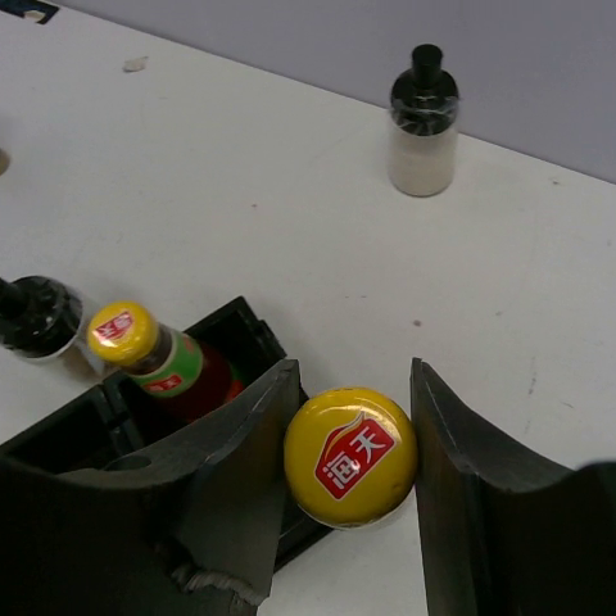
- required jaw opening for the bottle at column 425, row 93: 0.053 m.
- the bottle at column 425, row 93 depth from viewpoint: 0.402 m.
